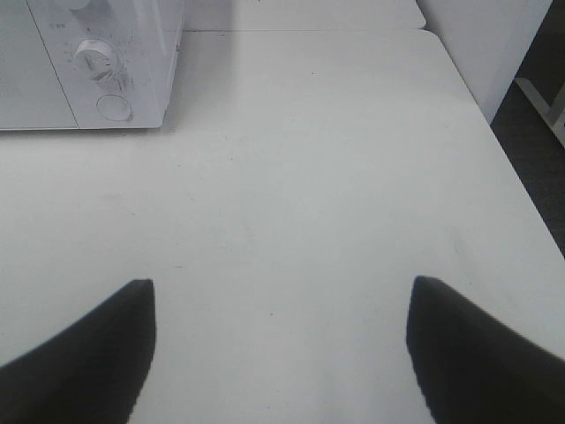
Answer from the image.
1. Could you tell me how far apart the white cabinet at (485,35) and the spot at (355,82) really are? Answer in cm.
17.1
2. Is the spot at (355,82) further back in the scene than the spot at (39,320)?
yep
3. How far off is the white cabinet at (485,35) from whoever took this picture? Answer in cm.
56.7
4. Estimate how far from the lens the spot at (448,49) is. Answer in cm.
66.9
